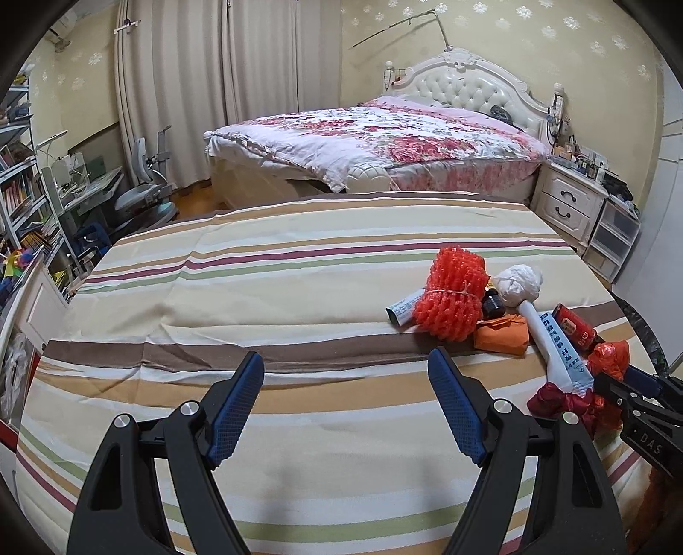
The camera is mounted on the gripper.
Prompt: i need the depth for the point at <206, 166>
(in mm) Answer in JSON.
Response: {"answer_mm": 2188}

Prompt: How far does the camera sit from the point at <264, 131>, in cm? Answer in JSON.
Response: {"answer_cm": 89.8}

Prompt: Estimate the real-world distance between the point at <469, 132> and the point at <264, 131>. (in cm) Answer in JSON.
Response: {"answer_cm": 99.5}

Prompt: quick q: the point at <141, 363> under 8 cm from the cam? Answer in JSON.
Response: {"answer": false}

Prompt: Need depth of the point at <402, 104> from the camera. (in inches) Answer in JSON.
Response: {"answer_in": 73.5}

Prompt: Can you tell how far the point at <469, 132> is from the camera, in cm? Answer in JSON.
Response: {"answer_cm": 106.5}

